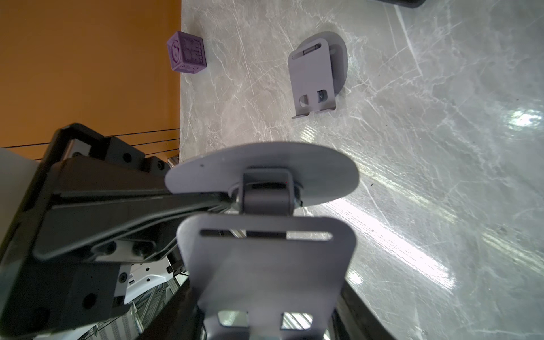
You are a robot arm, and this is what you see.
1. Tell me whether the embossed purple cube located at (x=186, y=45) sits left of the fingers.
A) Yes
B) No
A) Yes
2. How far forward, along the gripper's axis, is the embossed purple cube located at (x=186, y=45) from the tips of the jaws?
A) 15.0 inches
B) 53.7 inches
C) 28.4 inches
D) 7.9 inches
A) 15.0 inches
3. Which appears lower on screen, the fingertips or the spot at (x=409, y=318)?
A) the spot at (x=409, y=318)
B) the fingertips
A) the spot at (x=409, y=318)
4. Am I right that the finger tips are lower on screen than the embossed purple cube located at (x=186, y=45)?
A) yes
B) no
A) yes
